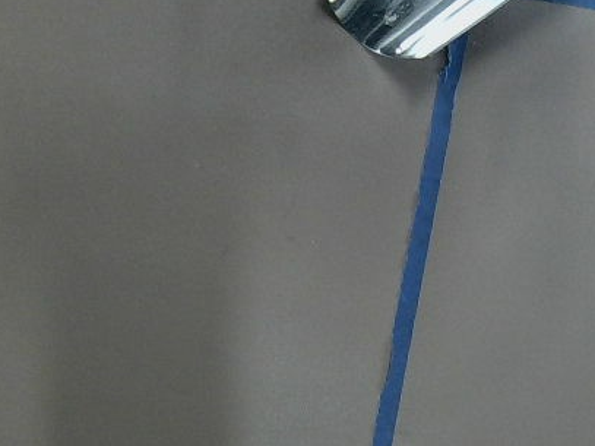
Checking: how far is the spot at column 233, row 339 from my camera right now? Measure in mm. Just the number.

341

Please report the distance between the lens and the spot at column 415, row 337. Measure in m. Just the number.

0.336

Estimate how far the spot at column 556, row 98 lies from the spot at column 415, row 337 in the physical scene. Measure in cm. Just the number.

13.6

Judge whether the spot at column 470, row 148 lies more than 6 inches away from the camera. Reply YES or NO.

YES

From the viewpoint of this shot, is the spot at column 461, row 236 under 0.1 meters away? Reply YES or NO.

NO

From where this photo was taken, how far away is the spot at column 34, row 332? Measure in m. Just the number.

0.345

